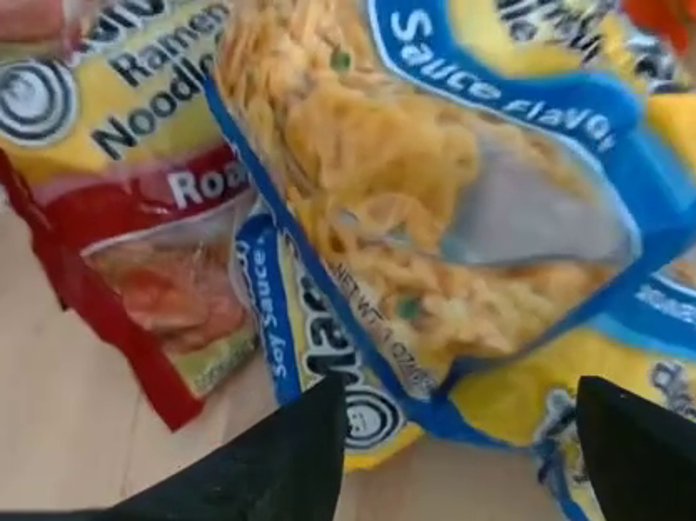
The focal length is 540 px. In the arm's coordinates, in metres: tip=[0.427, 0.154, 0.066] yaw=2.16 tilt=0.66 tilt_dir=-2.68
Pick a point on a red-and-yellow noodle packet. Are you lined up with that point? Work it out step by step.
Red-and-yellow noodle packet: pixel (84, 126)
Going straight down, the gripper lands at: (457, 402)
Gap right in the image ≈ -0.091 m
Gap up in the image ≈ 0.063 m
Image right, in the arm's axes = (cos(yaw), sin(yaw)) = (cos(2.16), sin(2.16)) = (-0.556, 0.831)
Image up, in the arm's axes = (-sin(yaw), cos(yaw)) = (-0.831, -0.556)
Move = gap right * image right + gap up * image up = -0.091 * (-0.556, 0.831) + 0.063 * (-0.831, -0.556) = (-0.002, -0.111) m
Goal = tip + move = (0.427, 0.154) + (-0.002, -0.111) = (0.425, 0.043) m
Length of the move = sqrt((-0.002)^2 + (-0.111)^2) = 0.111 m
Lined up (within 0.02 m)? 0.111 >= 0.02, so no
